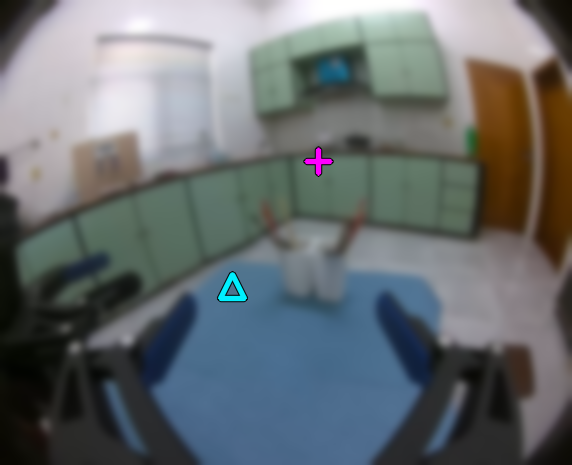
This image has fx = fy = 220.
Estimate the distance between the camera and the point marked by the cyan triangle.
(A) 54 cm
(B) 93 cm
A
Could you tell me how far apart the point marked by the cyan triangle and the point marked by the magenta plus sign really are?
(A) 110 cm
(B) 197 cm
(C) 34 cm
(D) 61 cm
B
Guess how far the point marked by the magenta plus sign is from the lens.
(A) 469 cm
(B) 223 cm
B
